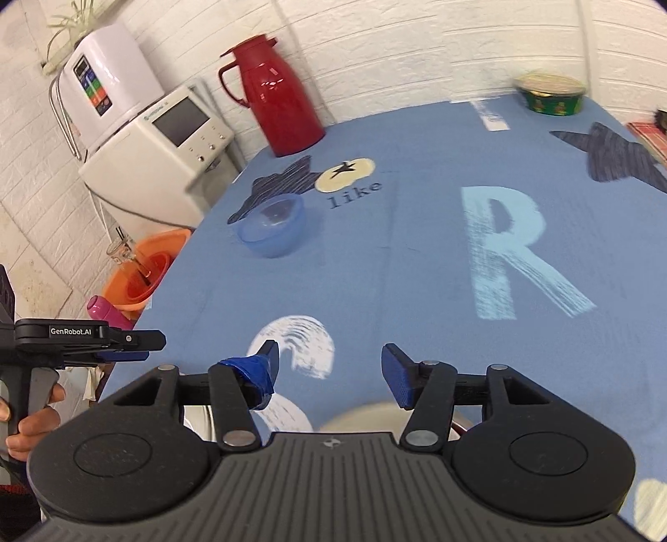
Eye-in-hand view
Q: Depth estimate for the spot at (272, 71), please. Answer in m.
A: 0.570 m.
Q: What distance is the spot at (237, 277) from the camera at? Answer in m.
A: 0.429 m.
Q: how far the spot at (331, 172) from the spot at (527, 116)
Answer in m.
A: 0.403 m.
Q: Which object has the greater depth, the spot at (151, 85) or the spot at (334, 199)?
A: The spot at (151, 85).
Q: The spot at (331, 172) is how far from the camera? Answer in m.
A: 0.540 m.
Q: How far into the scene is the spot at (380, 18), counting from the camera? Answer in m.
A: 0.501 m.
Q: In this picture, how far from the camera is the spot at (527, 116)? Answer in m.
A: 0.455 m.
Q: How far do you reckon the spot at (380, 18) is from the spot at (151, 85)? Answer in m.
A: 0.588 m.
